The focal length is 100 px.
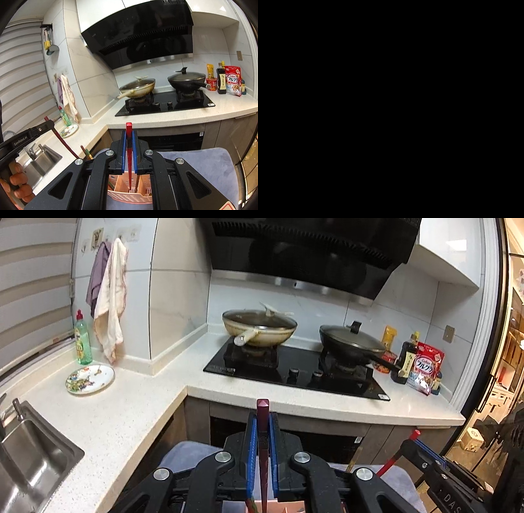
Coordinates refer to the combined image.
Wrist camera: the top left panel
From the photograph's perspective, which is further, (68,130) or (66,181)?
(68,130)

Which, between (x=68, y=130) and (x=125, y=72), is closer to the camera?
(x=68, y=130)

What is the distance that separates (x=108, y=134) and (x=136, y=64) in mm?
738

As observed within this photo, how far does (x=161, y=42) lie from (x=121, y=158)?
0.939 m

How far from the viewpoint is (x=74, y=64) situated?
0.630 m

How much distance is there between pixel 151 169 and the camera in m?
0.064

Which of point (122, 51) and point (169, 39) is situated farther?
point (122, 51)

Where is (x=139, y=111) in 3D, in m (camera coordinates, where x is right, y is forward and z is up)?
(0.075, 0.750, -0.019)

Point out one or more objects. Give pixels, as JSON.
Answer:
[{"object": "red chopstick", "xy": [129, 155]}, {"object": "pink utensil basket", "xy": [127, 196]}, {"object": "grey cloth", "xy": [209, 165]}]

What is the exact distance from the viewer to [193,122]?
48.7cm

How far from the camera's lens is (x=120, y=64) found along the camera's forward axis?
99.6 centimetres

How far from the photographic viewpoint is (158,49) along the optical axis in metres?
0.780

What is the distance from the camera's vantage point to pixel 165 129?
22.92 inches

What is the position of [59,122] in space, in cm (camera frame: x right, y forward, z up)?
(-76.2, 87.5, -15.0)

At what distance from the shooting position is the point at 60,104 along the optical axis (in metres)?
0.848

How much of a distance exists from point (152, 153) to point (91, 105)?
788mm

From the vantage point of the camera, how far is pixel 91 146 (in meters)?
0.554

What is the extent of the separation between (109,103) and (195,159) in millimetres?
897
